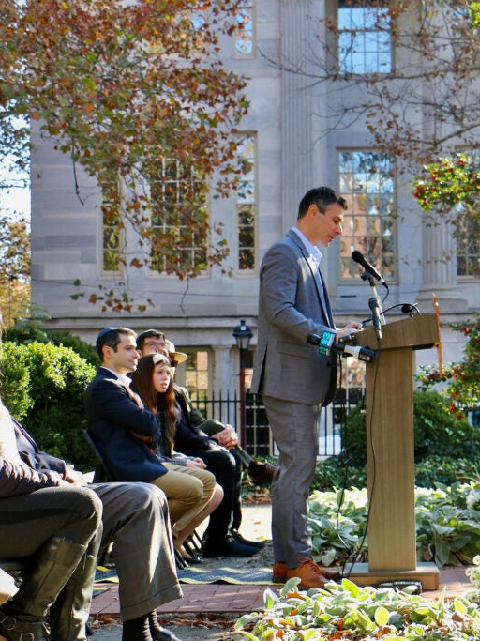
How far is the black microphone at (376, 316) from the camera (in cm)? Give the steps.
Edges: (373, 296), (381, 339)
Real size across the line of sight ≈ 22.7 cm
Apparent size = √((381 - 373)² + (339 - 296)²) = 44 px
Focal length ≈ 1010 px
Distance from the camera = focal length × real size / apparent size = 1010 × 22.7 / 44 = 521.1 cm
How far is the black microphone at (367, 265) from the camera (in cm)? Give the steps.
Edges: (352, 251), (383, 284)
Real size across the line of sight ≈ 23.9 cm
Apparent size = √((383 - 352)² + (284 - 251)²) = 45 px
Distance from the camera = focal length × real size / apparent size = 1010 × 23.9 / 45 = 536.4 cm
